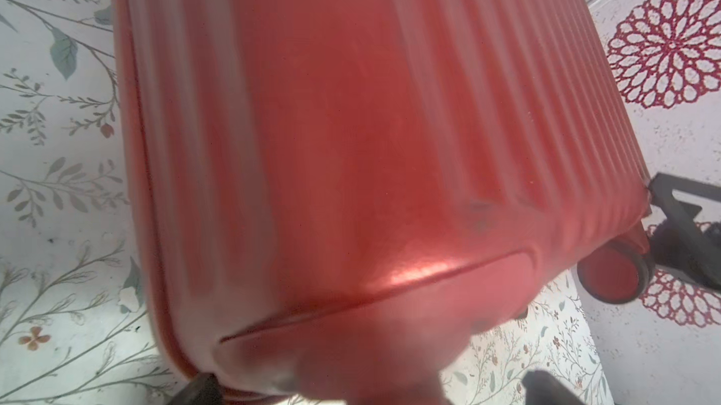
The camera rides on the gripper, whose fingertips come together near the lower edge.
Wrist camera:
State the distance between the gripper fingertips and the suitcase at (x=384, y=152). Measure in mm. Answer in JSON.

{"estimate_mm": 63}

